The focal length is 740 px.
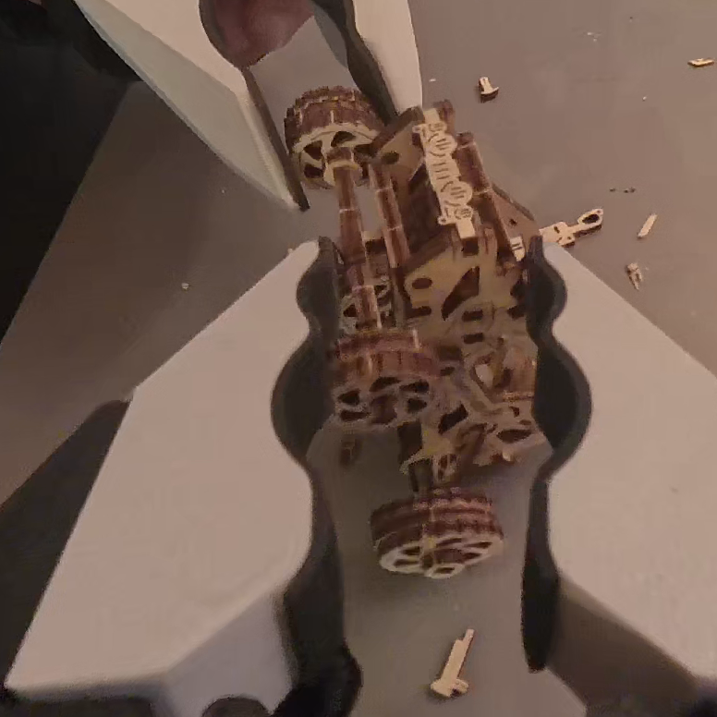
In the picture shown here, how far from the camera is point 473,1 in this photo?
0.32 meters

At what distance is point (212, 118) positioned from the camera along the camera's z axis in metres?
0.16

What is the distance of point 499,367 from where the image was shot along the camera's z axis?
15.2 centimetres

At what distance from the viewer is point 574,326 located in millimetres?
103

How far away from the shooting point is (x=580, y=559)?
7.2 cm

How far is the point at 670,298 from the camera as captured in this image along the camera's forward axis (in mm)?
230

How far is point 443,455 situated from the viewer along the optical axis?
0.574 feet
